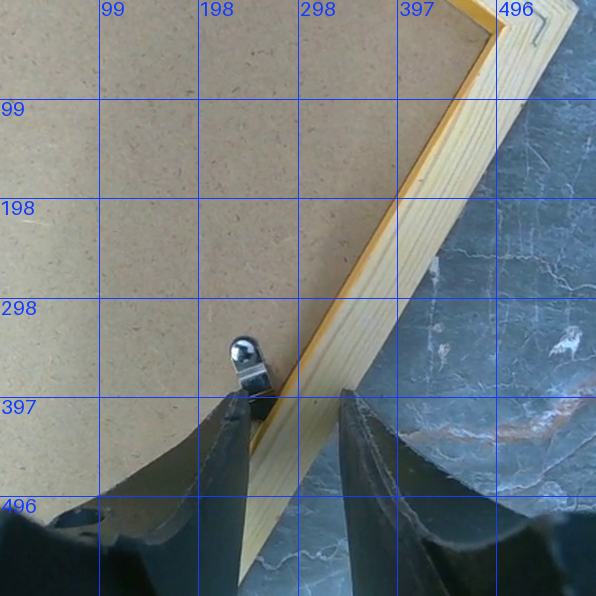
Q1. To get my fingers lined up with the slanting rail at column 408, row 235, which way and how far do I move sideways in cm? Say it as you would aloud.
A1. three centimetres right

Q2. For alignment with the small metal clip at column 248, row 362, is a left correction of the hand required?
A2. yes

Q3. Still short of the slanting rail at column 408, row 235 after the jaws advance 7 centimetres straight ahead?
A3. no

